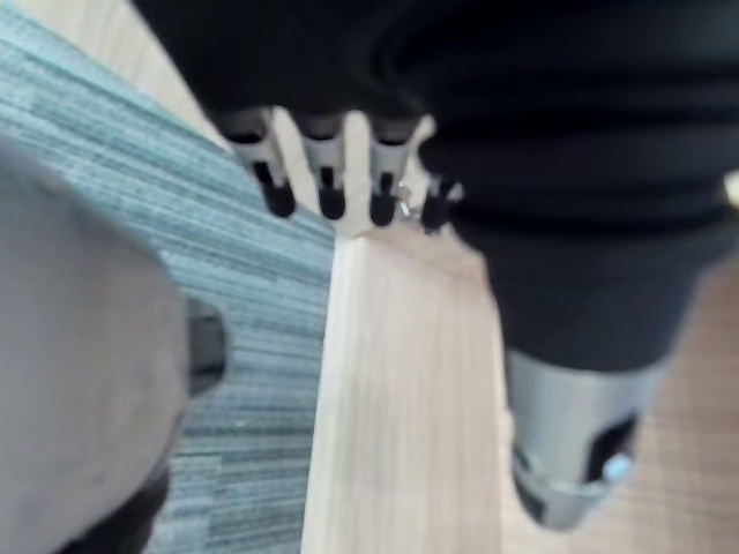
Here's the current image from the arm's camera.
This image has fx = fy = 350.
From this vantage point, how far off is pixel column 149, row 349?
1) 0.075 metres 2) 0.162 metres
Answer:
1)
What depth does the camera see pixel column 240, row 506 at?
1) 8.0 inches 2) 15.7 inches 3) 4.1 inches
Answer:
2)
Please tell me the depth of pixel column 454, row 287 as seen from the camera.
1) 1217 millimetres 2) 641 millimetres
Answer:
2)
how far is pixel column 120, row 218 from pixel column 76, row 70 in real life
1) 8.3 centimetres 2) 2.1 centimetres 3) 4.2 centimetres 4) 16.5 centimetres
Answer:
4)
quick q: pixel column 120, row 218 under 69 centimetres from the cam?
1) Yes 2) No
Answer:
1)
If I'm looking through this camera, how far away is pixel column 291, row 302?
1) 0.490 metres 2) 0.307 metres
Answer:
1)
